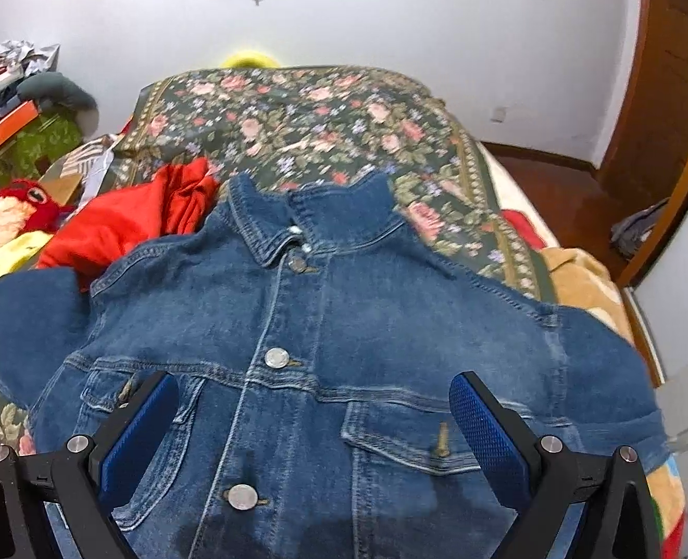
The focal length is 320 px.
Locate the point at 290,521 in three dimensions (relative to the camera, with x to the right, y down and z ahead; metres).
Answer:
(-0.024, 0.125, 0.130)

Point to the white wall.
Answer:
[425, 10]

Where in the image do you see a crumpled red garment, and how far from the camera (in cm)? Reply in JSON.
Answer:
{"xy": [129, 223], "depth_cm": 34.7}

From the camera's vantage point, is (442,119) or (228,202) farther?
(442,119)

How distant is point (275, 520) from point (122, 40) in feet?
5.719

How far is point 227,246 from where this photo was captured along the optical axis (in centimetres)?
29.8

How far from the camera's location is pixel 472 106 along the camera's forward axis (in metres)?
1.374

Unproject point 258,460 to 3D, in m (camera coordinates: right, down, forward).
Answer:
(-0.046, 0.103, 0.156)

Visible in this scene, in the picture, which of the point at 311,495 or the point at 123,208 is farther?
the point at 123,208

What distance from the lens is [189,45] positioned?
3.341ft

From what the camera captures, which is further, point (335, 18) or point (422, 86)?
point (335, 18)

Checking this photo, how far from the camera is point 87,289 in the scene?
11.58 inches

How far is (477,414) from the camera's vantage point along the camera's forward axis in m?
0.089

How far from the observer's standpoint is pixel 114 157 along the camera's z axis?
1.589ft

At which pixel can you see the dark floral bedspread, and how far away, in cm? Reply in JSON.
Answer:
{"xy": [321, 118], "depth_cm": 52.5}

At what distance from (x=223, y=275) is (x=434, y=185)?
292 millimetres

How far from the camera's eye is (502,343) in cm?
25.5

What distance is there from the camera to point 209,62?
1.108m

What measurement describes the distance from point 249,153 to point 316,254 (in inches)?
13.62

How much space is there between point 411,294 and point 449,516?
192 millimetres
